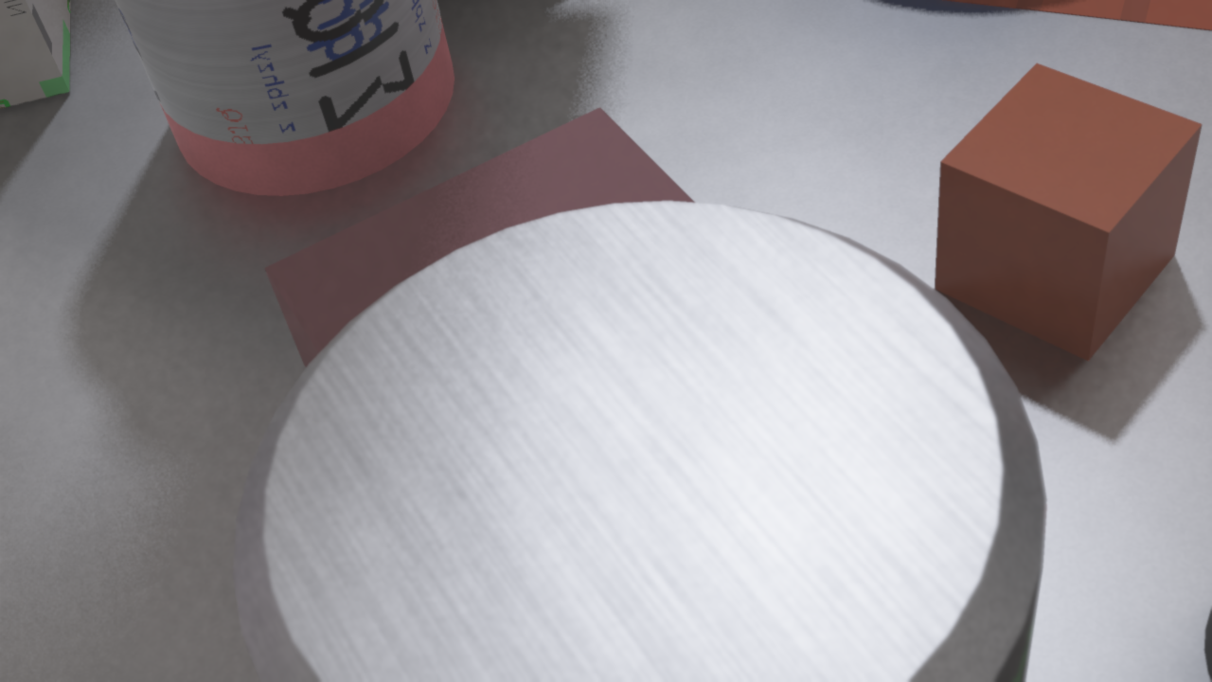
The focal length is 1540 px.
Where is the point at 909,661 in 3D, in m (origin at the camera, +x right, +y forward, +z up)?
(0.024, 0.121, -0.025)

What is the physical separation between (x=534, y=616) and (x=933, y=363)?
4.3cm

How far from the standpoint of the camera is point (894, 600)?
0.411 feet

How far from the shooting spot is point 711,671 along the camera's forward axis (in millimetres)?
123

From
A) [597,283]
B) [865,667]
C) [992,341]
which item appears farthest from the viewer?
[992,341]

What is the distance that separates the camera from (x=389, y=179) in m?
0.338

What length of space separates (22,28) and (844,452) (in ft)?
0.932

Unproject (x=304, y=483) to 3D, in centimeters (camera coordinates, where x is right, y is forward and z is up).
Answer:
(-2.8, 14.1, -1.3)

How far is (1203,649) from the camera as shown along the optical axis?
0.239 metres

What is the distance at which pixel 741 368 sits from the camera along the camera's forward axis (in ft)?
0.472

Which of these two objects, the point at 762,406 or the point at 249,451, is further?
the point at 249,451

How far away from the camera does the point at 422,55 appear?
33.5 centimetres

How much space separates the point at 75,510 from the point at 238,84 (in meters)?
0.092

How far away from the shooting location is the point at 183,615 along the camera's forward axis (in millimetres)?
267

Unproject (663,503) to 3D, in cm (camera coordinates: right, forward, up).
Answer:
(0.5, 13.5, -1.4)

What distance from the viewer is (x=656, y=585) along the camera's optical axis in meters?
0.129

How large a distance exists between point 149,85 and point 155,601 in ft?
0.495

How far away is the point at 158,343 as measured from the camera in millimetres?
313

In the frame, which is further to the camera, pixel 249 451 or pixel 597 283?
pixel 249 451

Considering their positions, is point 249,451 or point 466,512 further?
point 249,451

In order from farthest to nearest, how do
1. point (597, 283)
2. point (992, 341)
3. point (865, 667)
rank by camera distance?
point (992, 341)
point (597, 283)
point (865, 667)

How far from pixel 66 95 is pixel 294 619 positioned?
0.906 ft

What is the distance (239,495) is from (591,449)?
0.159 m
